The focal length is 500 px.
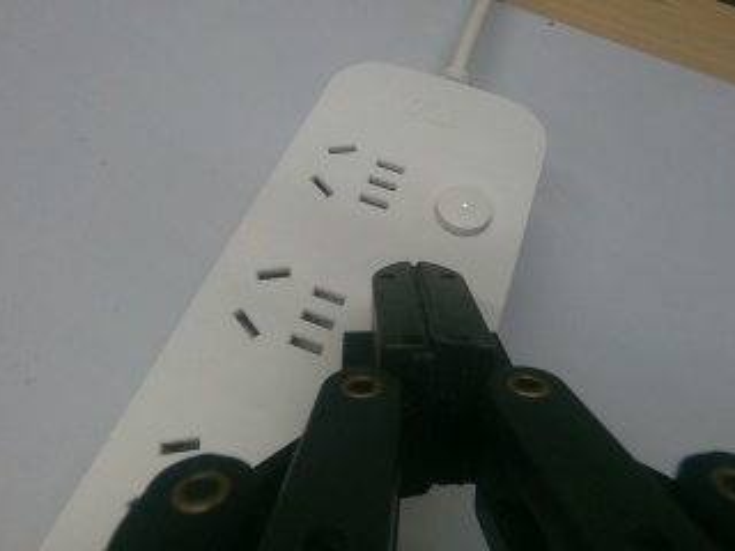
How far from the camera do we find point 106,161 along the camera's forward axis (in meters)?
0.168

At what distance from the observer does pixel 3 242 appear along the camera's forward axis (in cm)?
15.1

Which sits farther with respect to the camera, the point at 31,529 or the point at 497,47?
the point at 497,47

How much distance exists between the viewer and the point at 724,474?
5.7 centimetres

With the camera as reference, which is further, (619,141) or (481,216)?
(619,141)

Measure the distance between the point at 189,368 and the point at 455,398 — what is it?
5.7cm

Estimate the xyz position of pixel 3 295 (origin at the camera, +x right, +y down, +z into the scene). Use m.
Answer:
(-0.106, 0.006, 0.142)

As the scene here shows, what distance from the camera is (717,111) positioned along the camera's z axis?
0.197 meters

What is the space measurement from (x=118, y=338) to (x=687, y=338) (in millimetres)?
167

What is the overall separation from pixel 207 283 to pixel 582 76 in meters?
0.173

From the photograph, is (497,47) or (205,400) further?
(497,47)

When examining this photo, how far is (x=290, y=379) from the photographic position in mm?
103

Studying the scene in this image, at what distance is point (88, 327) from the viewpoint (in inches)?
5.48

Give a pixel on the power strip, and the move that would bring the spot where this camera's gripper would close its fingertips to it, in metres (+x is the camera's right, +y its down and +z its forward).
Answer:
[272,345], offset (-0.027, 0.009, -0.006)

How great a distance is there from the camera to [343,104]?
14.4 centimetres

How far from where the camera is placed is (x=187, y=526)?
0.051 metres

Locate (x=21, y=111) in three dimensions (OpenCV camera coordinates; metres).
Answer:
(-0.125, -0.060, 0.177)
